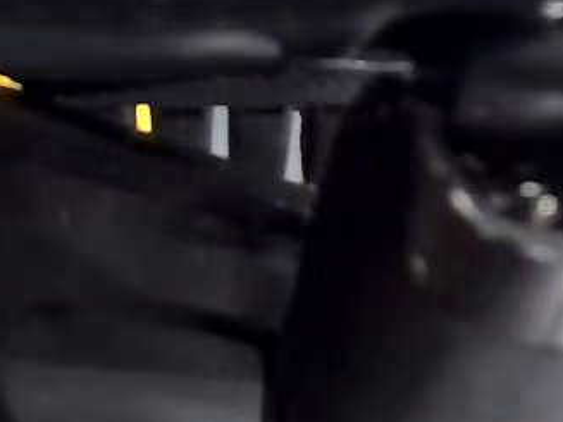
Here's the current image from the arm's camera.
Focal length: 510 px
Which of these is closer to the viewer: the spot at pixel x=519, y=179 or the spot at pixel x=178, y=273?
I'd say the spot at pixel x=519, y=179.
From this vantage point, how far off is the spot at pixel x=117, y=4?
The depth is 1.8 inches.
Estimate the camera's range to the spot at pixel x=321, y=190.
Depth: 2.6 inches.
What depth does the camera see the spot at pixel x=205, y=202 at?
It's roughly 3.2 inches from the lens.
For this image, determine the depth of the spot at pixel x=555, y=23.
Close to 1.9 inches.
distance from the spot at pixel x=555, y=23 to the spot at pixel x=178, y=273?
Roughly 2.2 inches in a straight line.
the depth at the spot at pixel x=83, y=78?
That's 2.5 inches.
